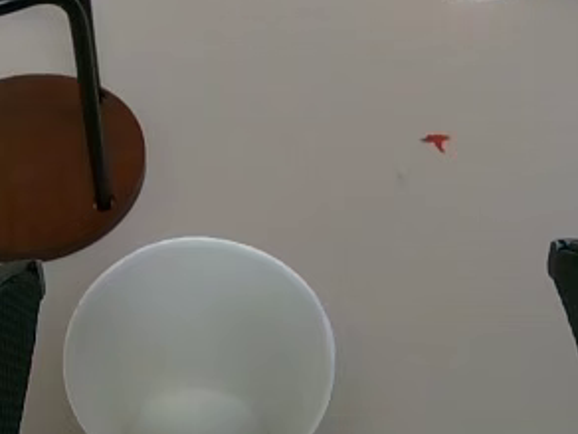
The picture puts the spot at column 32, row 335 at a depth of 10.0 cm.
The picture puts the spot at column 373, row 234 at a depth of 33.6 cm.
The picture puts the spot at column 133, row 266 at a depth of 22.0 cm.
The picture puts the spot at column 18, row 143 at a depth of 33.5 cm.
